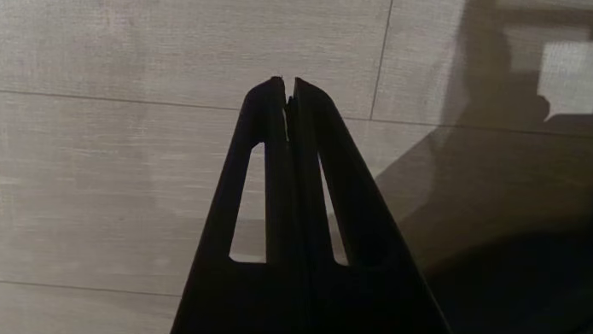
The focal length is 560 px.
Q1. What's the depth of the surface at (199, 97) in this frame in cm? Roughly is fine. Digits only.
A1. 45

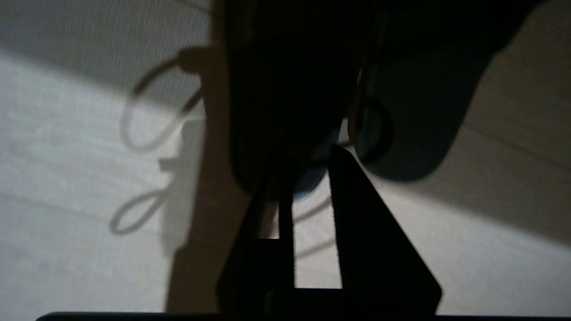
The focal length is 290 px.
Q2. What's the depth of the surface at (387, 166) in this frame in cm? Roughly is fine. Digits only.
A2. 24

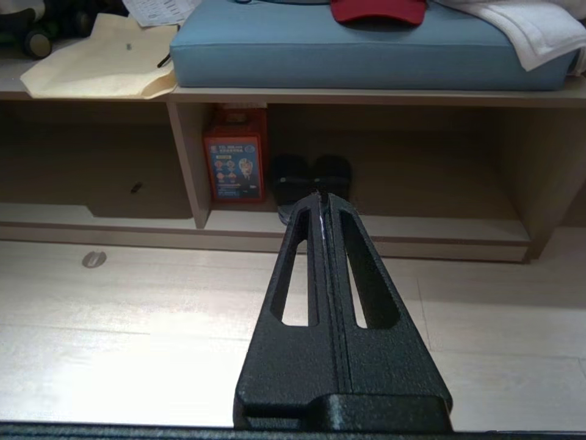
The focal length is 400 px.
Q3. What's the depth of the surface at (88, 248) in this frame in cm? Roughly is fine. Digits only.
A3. 104

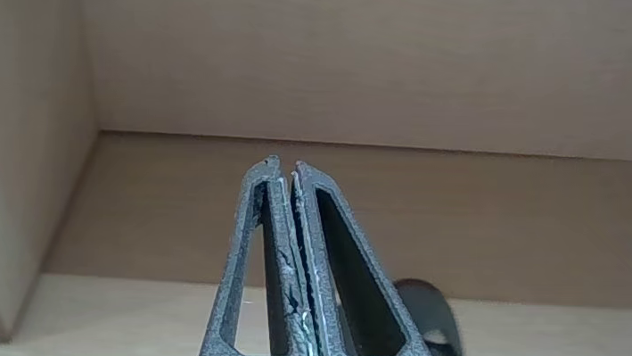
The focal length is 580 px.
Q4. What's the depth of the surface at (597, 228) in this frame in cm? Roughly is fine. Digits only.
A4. 110

